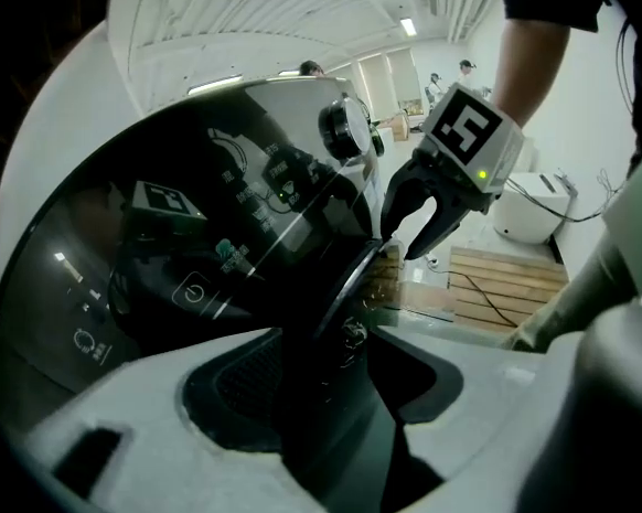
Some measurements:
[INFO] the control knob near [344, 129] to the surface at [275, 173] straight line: 3.6 in
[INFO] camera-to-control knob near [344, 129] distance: 5.2 in
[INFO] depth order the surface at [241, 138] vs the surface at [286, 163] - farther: The surface at [286, 163]
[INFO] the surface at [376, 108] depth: 139.5 in
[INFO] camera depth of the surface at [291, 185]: 4.3 in
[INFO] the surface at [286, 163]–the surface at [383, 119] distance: 216.9 in
